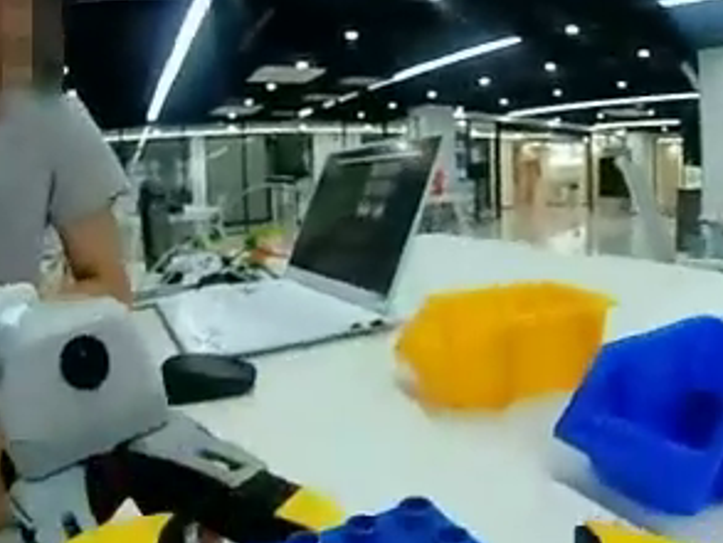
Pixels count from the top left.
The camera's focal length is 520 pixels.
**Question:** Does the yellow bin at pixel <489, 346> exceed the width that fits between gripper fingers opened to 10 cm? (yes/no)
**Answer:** yes

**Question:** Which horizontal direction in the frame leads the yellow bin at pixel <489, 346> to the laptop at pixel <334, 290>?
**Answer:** left

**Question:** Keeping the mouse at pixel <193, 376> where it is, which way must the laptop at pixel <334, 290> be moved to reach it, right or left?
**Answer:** left

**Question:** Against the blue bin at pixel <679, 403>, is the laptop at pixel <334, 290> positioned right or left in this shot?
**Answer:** left

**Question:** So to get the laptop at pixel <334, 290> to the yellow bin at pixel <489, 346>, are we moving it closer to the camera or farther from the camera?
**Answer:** closer

